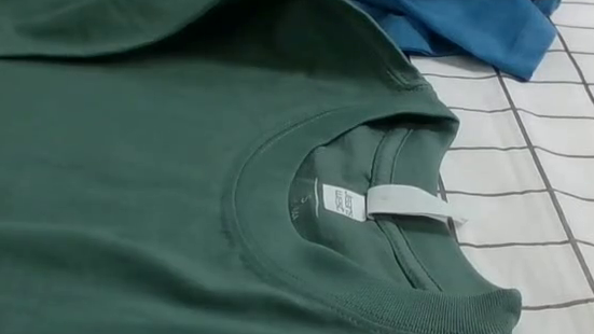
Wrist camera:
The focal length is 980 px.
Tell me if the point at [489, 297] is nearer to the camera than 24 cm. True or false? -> False
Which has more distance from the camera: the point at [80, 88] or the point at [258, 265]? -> The point at [80, 88]
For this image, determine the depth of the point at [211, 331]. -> ~35.1 cm
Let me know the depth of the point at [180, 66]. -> ~53.6 cm
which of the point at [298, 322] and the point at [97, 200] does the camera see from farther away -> The point at [97, 200]
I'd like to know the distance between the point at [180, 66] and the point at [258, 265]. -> ~18.1 cm
